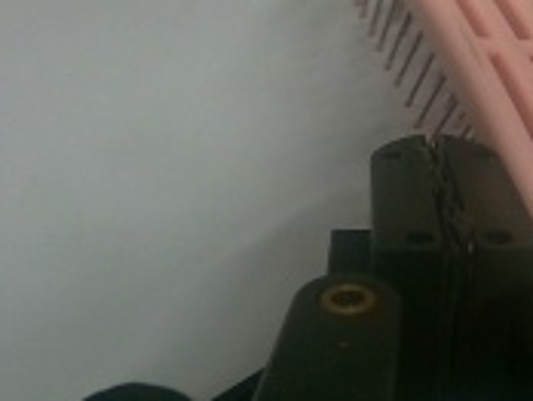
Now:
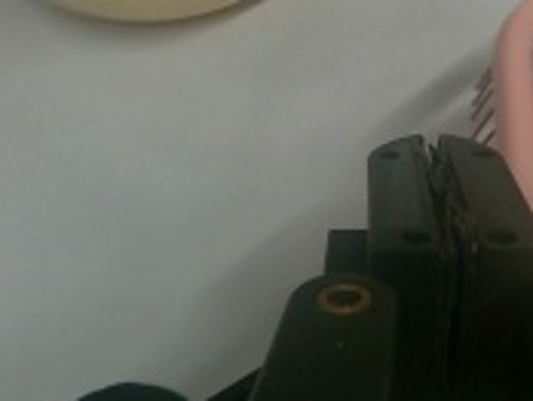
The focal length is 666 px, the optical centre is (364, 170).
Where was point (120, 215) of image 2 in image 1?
[212, 18]
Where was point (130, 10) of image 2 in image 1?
out of view
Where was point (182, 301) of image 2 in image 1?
[270, 91]
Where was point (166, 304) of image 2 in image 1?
[255, 93]
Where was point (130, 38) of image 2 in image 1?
out of view
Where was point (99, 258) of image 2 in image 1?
[191, 52]
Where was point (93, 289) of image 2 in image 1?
[185, 77]
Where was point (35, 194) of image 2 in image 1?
out of view
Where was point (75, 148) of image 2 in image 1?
out of view
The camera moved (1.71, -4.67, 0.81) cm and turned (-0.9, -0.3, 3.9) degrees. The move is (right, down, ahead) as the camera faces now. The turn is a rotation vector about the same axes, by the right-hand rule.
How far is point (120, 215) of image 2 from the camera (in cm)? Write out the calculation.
Match in image 1: (212, 18)
Lens distortion: small
Without the rotation = (212, 18) rotated by (0.9, 0.3, -3.9) degrees = (205, 18)
Parallax in y = 18 - 215 = -197 px
Pixels from centre = 18 - 170 = -152 px
Depth = (focal length * move down - pixels from centre * move ahead) / parallax = (666 * (-4.67) - (-152) * 0.81) / (-197) = (-3110.22 - (-123.12)) / (-197) = -2987.1 / (-197) = 15.2 cm
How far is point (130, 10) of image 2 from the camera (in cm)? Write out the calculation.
Match in image 1: out of view, so can't triangulate
Depth by eye ≈ 15.8 cm
